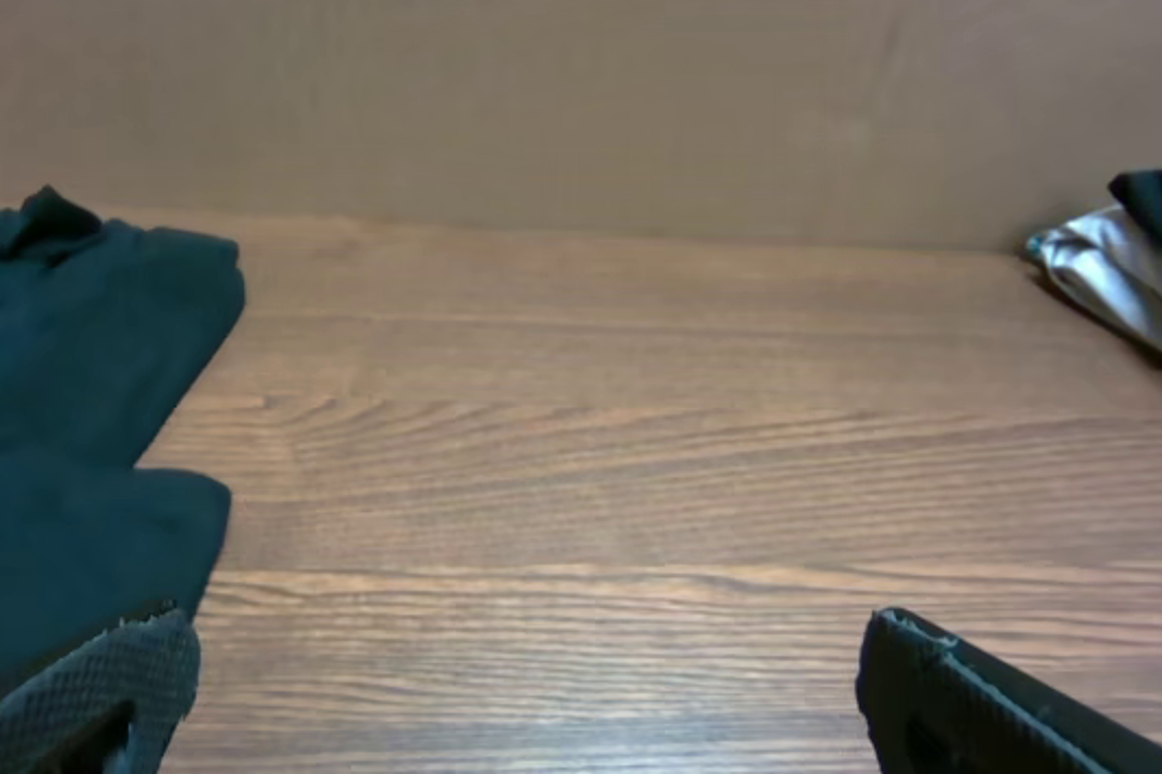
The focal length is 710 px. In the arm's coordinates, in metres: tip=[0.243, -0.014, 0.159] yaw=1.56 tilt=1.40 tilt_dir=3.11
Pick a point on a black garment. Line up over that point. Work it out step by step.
Black garment: pixel (29, 325)
Going straight down, the gripper lands: below the picture
Error right in the picture ≈ -0.274 m
Error up in the picture ≈ 0.292 m
Picture right, in the arm's axes = (cos(yaw), sin(yaw)) = (cos(1.56), sin(1.56)) = (0.011, 1.000)
Picture up, in the arm's axes = (-sin(yaw), cos(yaw)) = (-1.000, 0.011)
Move = error right * picture right + error up * picture up = -0.274 * (0.011, 1.000) + 0.292 * (-1.000, 0.011) = (-0.295, -0.271) m
Goal = tip + move = (0.243, -0.014) + (-0.295, -0.271) = (-0.052, -0.285) m
Distance to move = sqrt((-0.295)^2 + (-0.271)^2) = 0.401 m
Lined up already (within 0.02 m)? 0.401 >= 0.02, so no
